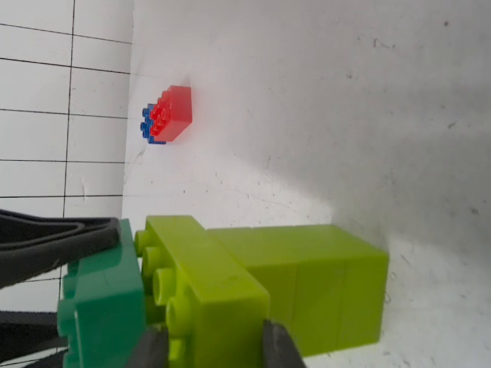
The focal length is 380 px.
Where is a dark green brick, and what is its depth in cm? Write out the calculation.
Location: (102, 309)
Opposite edges: (58, 317), (145, 312)
Size in pixels = sqrt((145 - 58)^2 + (317 - 312)^2) = 87 px
True size: about 2.6 cm
Depth = focal length * true size / size in pixels = 380 * 2.6 / 87 = 11.4 cm
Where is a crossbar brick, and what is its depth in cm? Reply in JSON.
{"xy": [216, 320], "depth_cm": 9.0}
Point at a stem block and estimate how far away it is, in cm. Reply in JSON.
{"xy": [323, 285], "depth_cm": 12.4}
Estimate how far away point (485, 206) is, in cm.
10.4
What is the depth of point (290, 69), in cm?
19.6
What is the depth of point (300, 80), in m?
0.188
